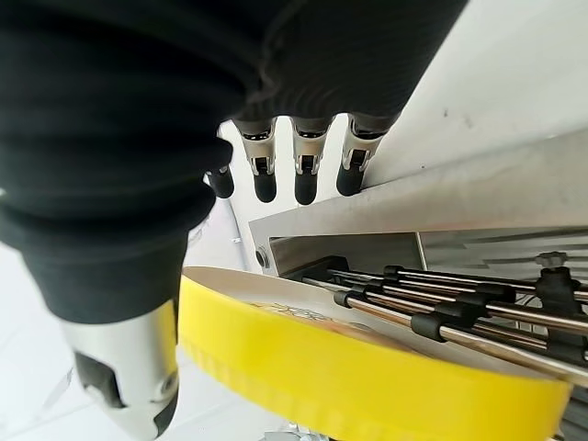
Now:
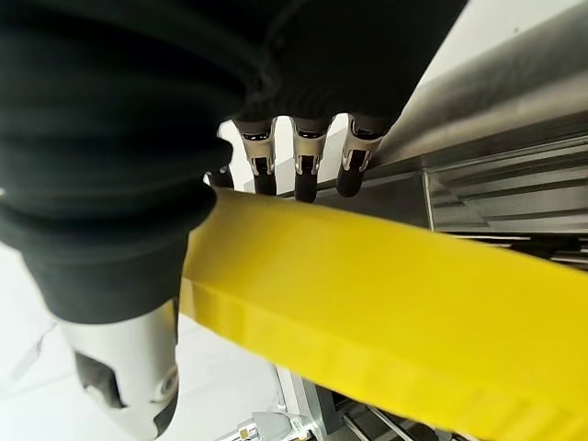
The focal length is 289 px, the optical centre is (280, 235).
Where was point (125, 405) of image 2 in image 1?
on the gripper
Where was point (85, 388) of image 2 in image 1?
on the gripper
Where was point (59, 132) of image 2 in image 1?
on the gripper
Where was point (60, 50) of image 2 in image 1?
on the gripper
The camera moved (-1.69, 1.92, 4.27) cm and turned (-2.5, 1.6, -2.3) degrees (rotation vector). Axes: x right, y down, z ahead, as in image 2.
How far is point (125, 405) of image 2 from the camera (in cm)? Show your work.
Same point in image 1: it moves with the camera, so can't triangulate
Depth by eye ≈ 7.5 cm
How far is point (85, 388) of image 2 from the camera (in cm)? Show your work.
Same point in image 1: it moves with the camera, so can't triangulate
Depth by eye ≈ 7.0 cm
